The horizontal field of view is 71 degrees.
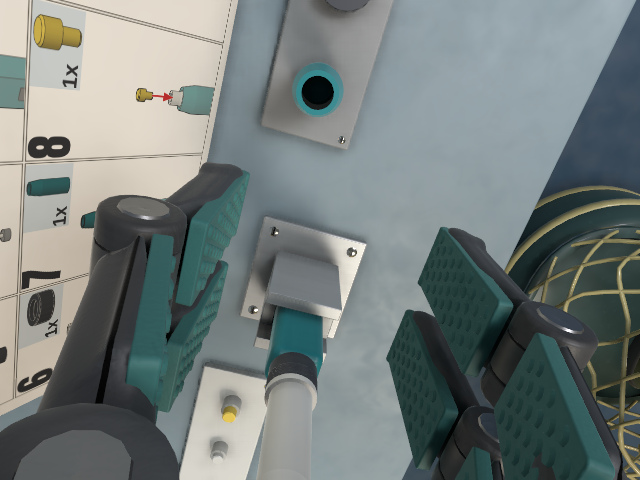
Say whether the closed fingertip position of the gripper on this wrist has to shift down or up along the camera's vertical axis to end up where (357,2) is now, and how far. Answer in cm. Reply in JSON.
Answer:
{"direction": "up", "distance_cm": 17.1}

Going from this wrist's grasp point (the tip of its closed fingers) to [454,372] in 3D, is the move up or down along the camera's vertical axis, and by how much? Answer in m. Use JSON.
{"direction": "down", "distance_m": 0.019}

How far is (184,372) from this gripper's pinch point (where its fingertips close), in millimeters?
42

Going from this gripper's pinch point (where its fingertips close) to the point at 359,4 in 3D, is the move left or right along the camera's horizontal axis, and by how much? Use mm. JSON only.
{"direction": "right", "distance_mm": 25}

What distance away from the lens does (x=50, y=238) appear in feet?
0.87

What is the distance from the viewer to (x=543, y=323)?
88mm

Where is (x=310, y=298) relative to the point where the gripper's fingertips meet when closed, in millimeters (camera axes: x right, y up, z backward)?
(-8, -26, -193)

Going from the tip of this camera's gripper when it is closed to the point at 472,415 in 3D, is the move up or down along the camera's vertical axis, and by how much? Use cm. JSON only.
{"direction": "down", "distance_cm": 2.5}

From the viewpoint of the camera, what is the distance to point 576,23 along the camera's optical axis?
1.057 ft

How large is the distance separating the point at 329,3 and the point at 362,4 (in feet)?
0.07

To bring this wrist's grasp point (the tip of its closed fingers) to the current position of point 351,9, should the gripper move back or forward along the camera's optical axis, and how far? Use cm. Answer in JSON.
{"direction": "forward", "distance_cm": 16.9}

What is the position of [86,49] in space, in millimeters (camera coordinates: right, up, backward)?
(-123, 100, -237)

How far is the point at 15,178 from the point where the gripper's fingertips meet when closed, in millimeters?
197

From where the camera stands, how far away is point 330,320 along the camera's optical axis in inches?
13.50

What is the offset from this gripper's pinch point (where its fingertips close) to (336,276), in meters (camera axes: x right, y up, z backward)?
(0.012, -0.014, -0.238)

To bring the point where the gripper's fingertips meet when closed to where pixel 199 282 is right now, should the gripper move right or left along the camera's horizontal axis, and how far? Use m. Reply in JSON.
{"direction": "left", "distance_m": 0.027}

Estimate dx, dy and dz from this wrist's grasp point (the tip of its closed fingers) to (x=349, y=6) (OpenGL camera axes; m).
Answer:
(0.018, 0.169, -0.168)

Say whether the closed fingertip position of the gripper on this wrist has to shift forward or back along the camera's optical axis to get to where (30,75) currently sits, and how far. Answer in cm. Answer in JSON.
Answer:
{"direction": "forward", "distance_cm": 9.1}
